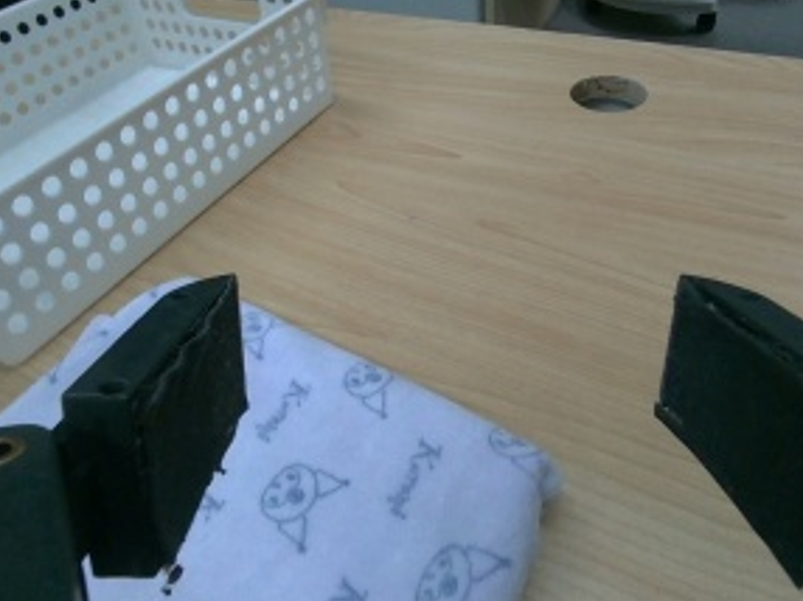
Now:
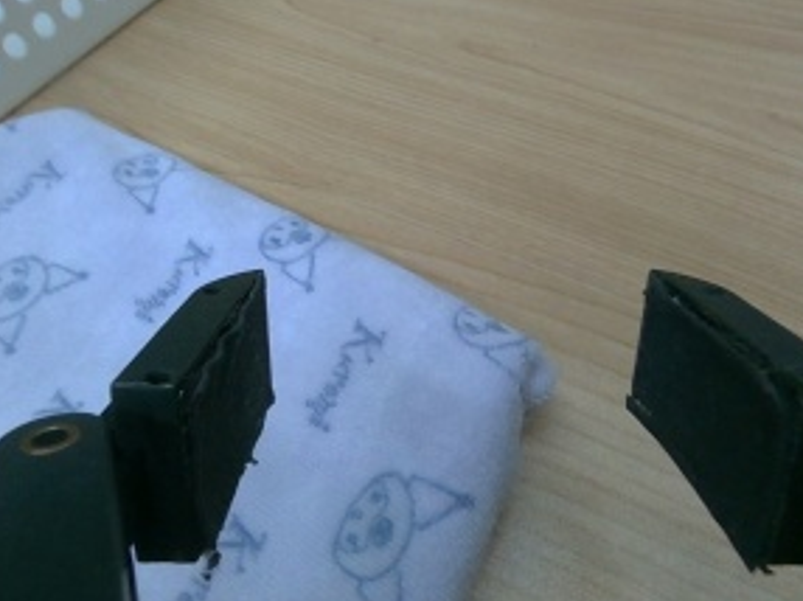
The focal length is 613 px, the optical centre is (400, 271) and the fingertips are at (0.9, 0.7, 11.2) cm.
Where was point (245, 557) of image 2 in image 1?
out of view
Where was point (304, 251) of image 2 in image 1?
[377, 388]
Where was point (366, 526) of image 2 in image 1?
[438, 582]
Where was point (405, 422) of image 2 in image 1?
[460, 510]
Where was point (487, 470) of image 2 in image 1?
[519, 541]
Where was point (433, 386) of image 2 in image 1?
[478, 484]
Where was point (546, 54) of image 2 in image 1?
[542, 230]
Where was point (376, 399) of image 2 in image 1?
[438, 495]
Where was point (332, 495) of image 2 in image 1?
[412, 563]
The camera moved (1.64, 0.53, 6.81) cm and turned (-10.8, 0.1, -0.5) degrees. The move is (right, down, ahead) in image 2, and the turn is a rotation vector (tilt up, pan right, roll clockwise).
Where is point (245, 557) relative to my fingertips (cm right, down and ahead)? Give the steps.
Match in image 1: out of view, so can't triangulate
Depth ≈ 11.9 cm
Right of the camera = (x - centre x) · depth / focal length = (245 - 400) · 11.9 / 613 = -3.0 cm
Down from the camera = (y - centre y) · depth / focal length = (557 - 271) · 11.9 / 613 = 5.6 cm
Offset = (right, down, depth) - fingertips = (-3.0, 5.6, 11.9) - (0.9, 0.7, 11.2) = (-3.9, 4.9, 0.7) cm
Would closing now pinch that exact spot? no
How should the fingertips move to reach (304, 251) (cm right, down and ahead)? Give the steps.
Match in image 1: (377, 388)
Lens distortion: small
Corrected for the turn = (377, 388) rotated by (10.8, -0.1, 0.5) degrees = (376, 271)
Parallax in x = 376 - 304 = 72 px
Pixels from centre = 376 - 400 = -24 px
Depth = (focal length · move right - pixels from centre · move ahead) / parallax = (613 · 1.64 - (-24) · 6.81) / 72 = (1005.32 - (-163.44)) / 72 = 1168.76 / 72 = 16.2 cm
Right of the camera = (x - centre x) · depth / focal length = (304 - 400) · 16.2 / 613 = -2.5 cm
Down from the camera = (y - centre y) · depth / focal length = (251 - 271) · 16.2 / 613 = -0.5 cm
Offset = (right, down, depth) - fingertips = (-2.5, -0.5, 16.2) - (0.9, 0.7, 11.2) = (-3.4, -1.2, 5.0) cm
Would closing now pinch that exact spot? no
